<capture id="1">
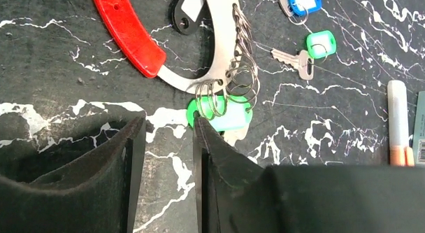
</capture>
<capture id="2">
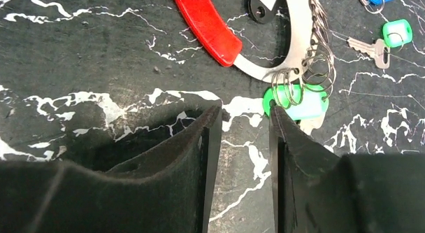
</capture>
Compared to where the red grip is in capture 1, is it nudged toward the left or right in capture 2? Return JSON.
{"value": "right"}
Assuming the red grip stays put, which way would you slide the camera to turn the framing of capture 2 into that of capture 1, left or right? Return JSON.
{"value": "right"}
